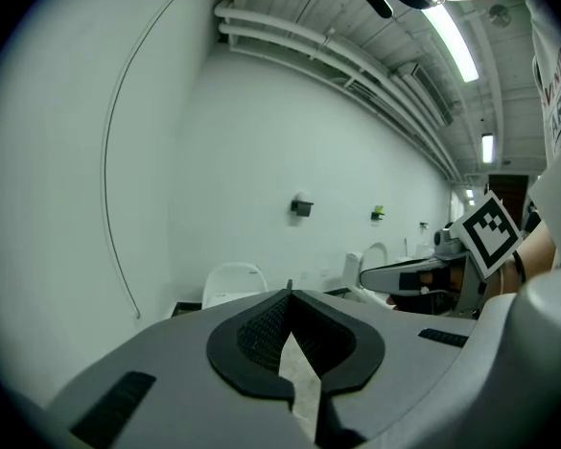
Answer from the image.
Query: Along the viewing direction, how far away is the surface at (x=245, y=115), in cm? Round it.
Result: 108 cm
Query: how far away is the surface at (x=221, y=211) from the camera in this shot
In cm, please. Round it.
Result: 116 cm
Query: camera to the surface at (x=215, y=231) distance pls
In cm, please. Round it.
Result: 117 cm
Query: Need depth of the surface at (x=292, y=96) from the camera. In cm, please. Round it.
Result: 117 cm
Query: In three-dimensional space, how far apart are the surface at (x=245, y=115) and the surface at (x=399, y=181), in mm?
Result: 2368 mm
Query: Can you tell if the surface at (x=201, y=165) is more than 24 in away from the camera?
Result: yep
